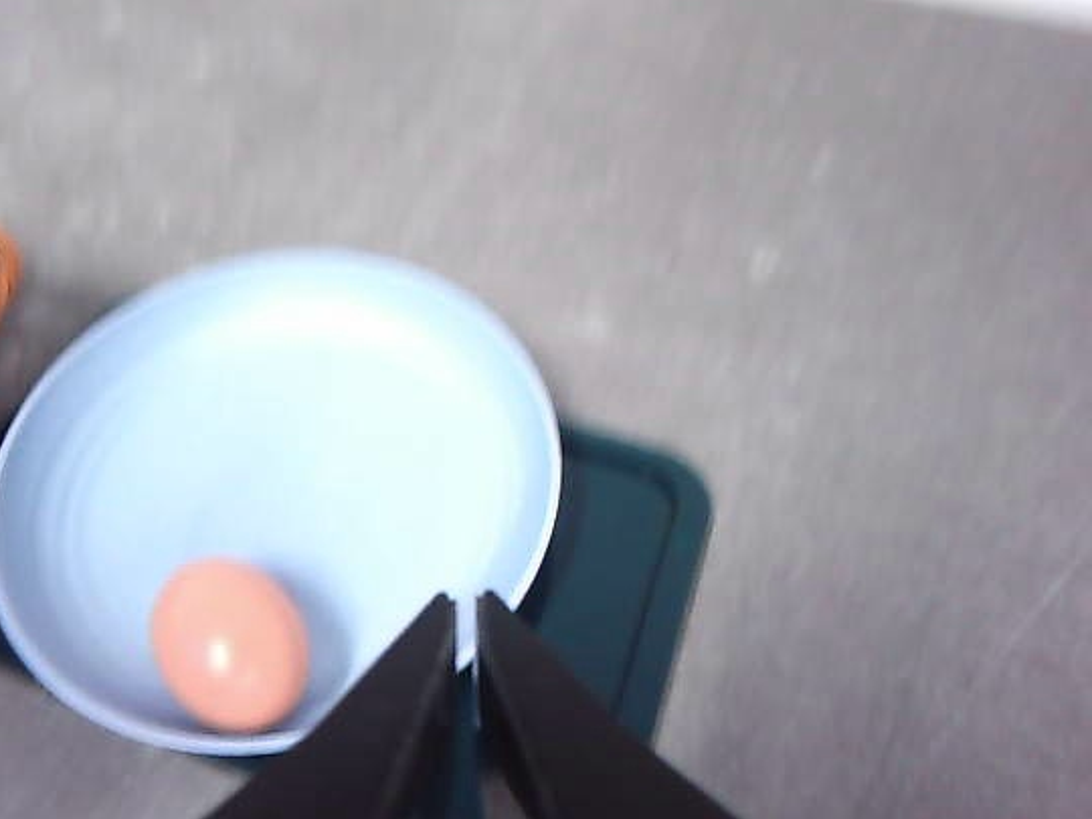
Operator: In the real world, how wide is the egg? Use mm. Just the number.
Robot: 46
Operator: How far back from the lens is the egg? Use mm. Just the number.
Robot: 269
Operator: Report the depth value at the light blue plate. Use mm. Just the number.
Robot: 364
